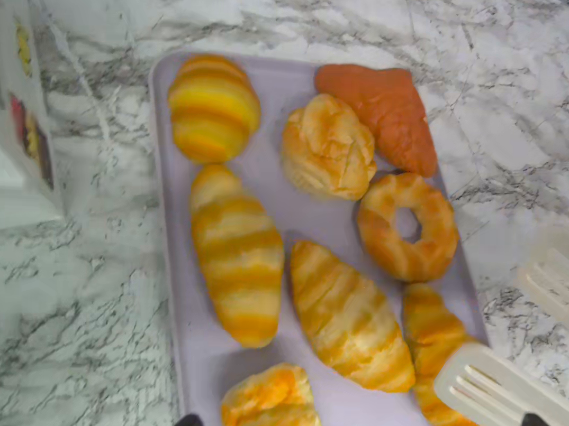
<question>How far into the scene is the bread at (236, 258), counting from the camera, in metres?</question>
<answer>Around 0.258 m.</answer>
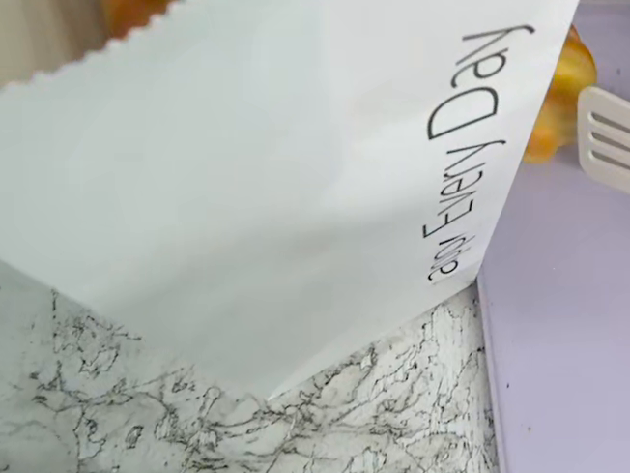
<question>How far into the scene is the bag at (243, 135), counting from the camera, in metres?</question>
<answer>Around 0.115 m.</answer>
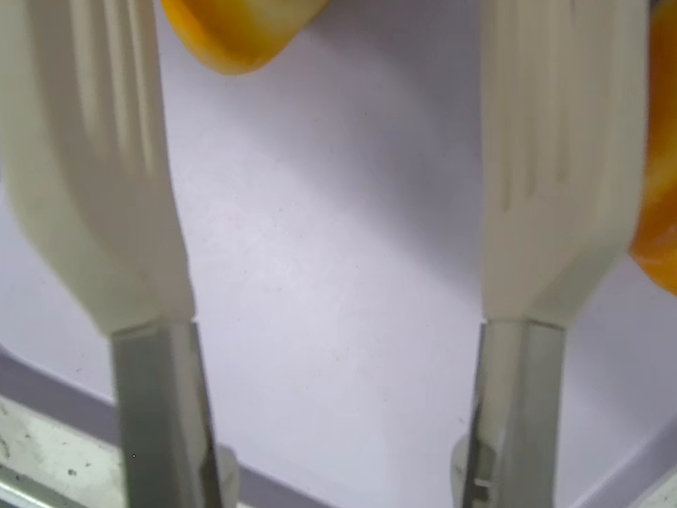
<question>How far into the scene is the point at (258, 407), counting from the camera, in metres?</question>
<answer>Around 0.192 m.</answer>
